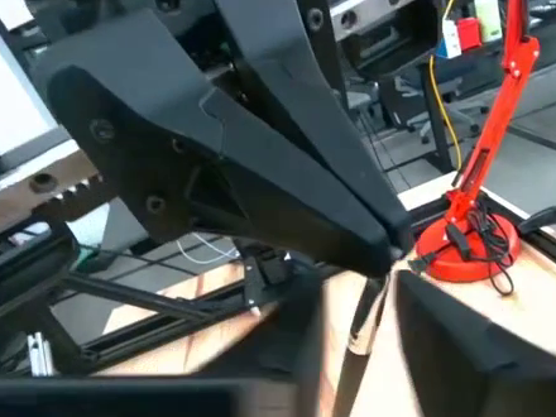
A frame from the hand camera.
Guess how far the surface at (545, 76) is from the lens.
3.43 meters, roughly.

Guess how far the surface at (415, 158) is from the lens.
3.02 meters, roughly.

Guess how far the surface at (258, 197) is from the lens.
0.09 meters, roughly.

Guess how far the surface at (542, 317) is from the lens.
0.44 meters, roughly.

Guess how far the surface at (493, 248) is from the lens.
0.52 meters, roughly.

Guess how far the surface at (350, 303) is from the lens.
0.60 meters, roughly.

